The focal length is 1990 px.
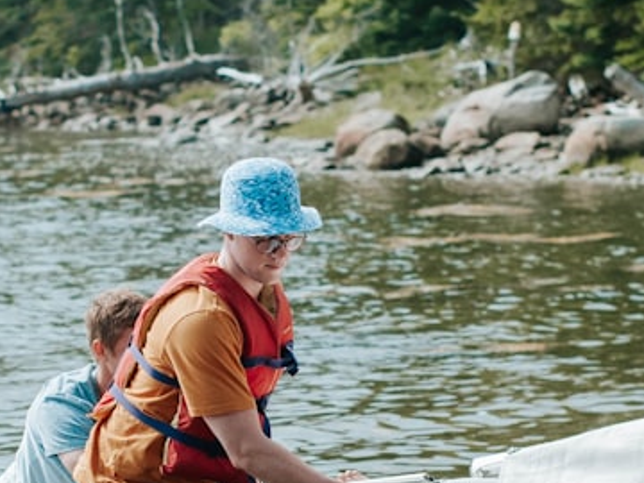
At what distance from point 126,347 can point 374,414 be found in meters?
7.15

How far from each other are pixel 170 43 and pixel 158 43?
7.23 m

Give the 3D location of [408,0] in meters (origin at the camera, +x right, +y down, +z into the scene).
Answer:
(2.18, -6.07, 50.93)

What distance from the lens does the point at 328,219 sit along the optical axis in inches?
1087

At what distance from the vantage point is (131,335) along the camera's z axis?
5725 millimetres

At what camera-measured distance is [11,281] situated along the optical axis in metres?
21.4

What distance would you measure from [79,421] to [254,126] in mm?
40887

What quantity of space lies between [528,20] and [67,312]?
2575 cm

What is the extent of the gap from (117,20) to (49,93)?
12.7m

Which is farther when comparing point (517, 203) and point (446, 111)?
point (446, 111)

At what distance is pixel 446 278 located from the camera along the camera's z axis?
66.8 feet

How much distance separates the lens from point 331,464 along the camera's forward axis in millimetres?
11176

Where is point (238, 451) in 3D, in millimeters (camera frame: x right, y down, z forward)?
(-218, 550, 5173)

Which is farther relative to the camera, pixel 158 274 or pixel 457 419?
pixel 158 274

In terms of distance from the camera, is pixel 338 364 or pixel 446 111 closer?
pixel 338 364

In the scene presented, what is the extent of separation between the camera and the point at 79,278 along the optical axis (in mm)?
21459

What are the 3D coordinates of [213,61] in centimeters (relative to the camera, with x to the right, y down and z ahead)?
(-306, -505, 5631)

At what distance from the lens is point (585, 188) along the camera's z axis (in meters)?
30.4

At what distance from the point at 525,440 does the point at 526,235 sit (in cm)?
1261

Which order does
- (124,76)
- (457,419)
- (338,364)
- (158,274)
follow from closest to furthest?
(457,419)
(338,364)
(158,274)
(124,76)

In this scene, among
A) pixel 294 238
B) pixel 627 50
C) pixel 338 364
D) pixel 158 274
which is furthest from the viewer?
pixel 627 50

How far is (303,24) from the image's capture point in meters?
60.4

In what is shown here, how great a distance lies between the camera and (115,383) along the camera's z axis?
5.49 m
